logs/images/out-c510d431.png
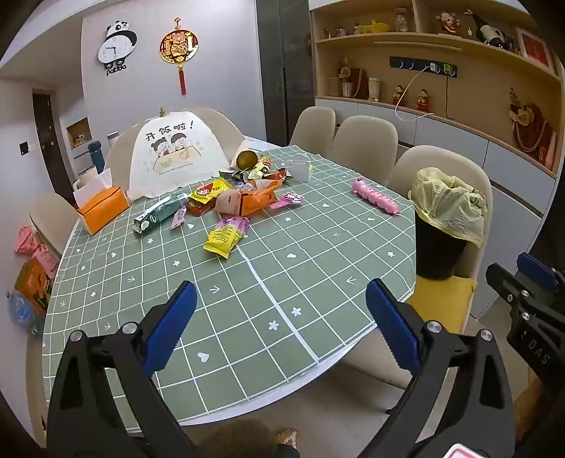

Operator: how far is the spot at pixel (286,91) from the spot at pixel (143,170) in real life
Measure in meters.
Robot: 1.61
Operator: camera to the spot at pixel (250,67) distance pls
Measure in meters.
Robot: 1.80
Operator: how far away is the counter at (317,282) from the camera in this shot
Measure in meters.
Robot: 0.31
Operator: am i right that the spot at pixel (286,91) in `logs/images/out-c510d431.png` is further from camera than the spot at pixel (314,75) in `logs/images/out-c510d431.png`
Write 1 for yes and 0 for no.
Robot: 1
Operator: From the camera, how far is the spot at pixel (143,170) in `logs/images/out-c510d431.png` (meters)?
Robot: 0.58
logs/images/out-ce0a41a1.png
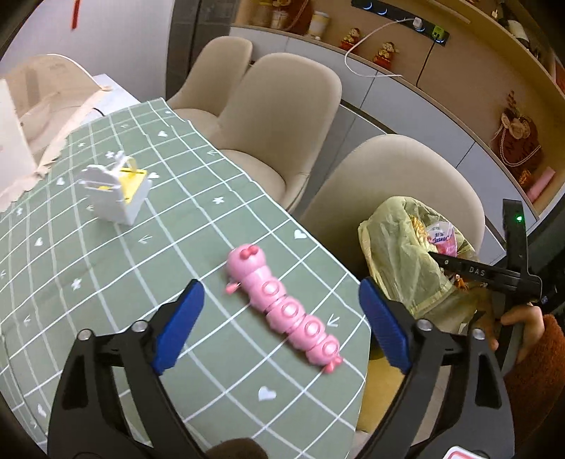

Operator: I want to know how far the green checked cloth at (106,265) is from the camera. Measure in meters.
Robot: 0.17
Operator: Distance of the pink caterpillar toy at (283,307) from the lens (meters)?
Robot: 0.17
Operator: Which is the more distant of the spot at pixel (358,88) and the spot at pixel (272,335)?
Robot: spot at pixel (358,88)
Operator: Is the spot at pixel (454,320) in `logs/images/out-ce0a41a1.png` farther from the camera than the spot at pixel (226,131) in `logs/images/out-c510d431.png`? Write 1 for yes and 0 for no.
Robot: 0
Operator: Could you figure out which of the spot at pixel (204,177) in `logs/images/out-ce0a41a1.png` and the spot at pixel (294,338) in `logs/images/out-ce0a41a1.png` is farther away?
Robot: spot at pixel (204,177) in `logs/images/out-ce0a41a1.png`
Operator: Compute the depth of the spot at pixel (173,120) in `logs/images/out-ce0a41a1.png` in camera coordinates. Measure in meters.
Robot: 0.35
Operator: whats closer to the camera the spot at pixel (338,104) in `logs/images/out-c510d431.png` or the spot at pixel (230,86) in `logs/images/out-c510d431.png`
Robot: spot at pixel (338,104) in `logs/images/out-c510d431.png`
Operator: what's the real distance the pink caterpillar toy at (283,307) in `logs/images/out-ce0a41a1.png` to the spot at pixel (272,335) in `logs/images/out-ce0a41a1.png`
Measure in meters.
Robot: 0.03
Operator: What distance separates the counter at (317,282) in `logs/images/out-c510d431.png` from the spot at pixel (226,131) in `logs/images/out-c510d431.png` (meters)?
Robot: 0.87
